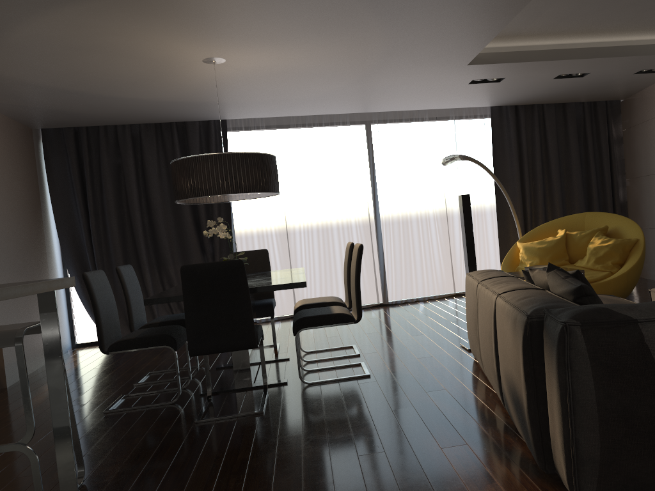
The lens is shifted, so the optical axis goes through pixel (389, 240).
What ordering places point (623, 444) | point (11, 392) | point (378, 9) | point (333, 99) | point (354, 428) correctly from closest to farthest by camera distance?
point (623, 444) < point (354, 428) < point (378, 9) < point (11, 392) < point (333, 99)

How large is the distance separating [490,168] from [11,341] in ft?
21.5

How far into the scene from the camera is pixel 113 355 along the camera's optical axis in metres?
5.94

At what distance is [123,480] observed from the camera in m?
2.67

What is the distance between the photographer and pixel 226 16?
3.57 meters

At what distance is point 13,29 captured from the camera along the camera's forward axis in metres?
3.44

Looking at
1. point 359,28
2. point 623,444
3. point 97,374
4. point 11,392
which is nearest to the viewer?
point 623,444

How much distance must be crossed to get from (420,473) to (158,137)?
5.61 meters

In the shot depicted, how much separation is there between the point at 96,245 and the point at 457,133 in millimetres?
4773

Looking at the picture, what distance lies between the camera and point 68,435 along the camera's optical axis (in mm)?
2267

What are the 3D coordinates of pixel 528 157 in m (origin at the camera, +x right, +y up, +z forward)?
(1.92, 1.14, 7.77)

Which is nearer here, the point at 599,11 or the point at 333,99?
the point at 599,11

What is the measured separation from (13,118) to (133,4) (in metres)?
3.24

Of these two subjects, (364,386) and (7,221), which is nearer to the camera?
(364,386)

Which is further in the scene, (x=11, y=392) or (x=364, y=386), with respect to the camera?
(x=11, y=392)

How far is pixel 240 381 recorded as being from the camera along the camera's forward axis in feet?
13.3

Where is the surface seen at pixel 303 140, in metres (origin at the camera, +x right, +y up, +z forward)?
(-1.11, 1.29, 7.30)

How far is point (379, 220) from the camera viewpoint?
751 cm

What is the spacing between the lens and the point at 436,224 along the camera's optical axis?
7740 millimetres

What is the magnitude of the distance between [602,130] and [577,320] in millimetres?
6595

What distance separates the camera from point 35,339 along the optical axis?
560 centimetres

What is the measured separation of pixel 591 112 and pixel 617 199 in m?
1.29

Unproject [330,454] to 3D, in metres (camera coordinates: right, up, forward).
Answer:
(-0.29, -1.04, 2.73)
